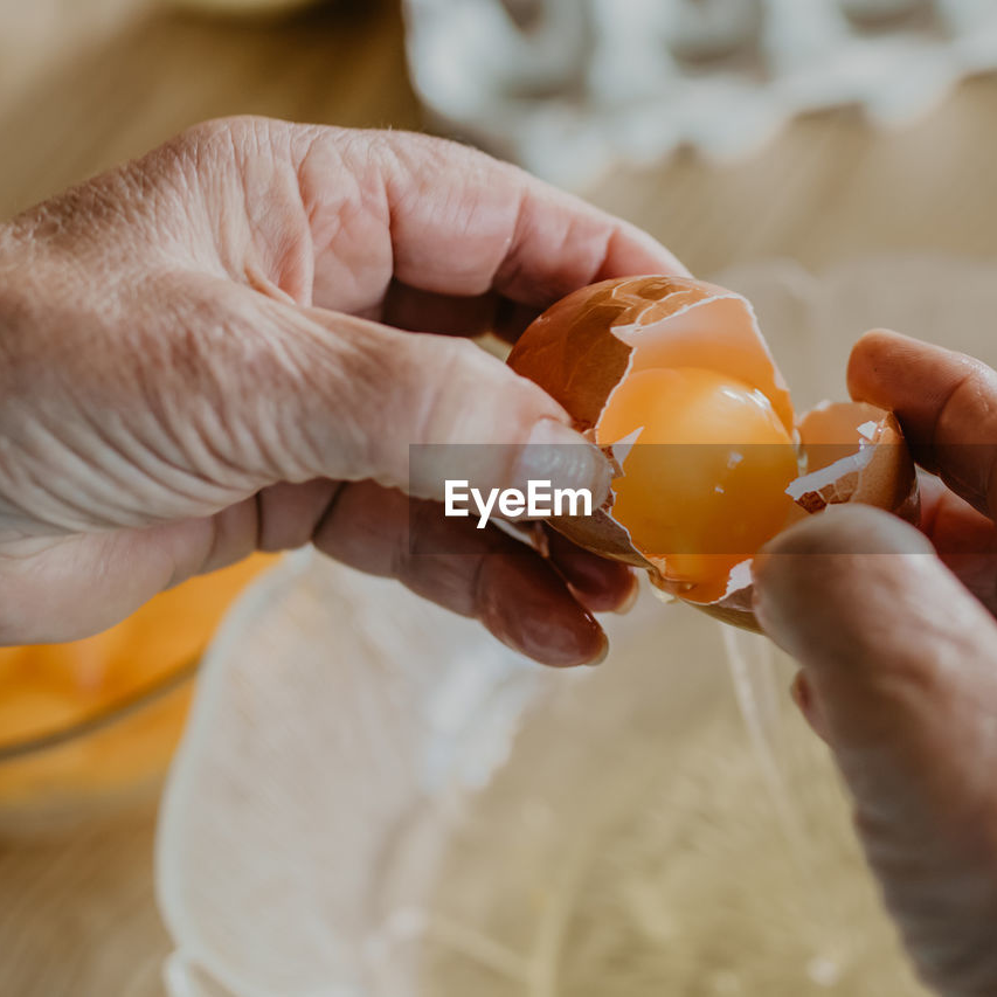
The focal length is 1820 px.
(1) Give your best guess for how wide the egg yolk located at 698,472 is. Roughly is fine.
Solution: 3 cm.
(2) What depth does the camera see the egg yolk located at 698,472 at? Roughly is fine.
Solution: 26 cm.
